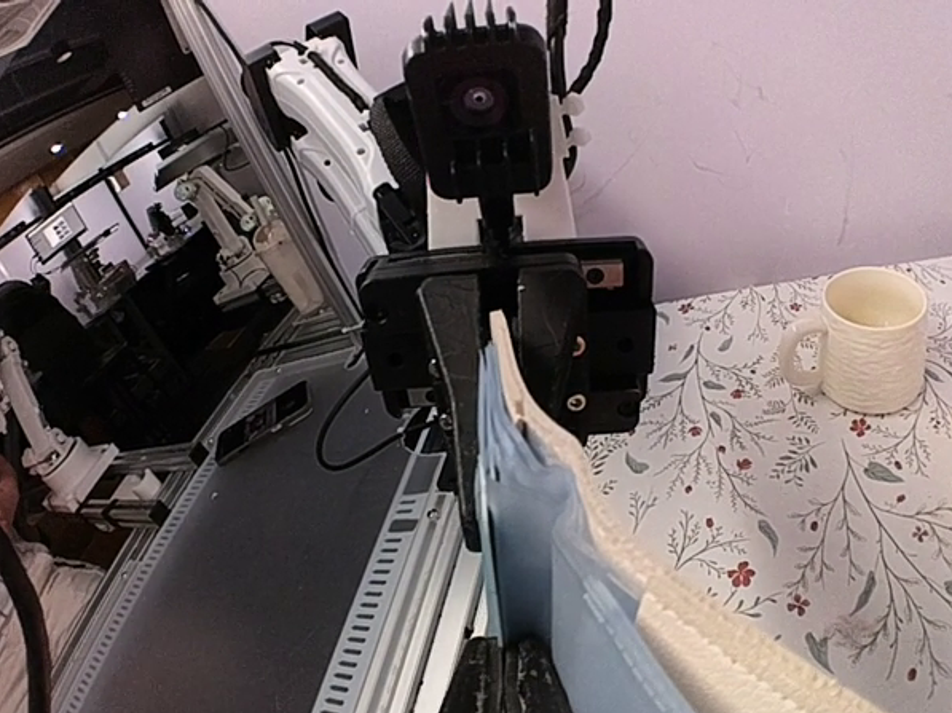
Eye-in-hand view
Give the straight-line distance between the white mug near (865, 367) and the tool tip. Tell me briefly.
roughly 38.4 cm
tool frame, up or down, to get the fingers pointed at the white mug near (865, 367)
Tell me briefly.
It's down.
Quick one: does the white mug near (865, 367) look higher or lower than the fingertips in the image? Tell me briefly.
The white mug near (865, 367) is higher in the image.
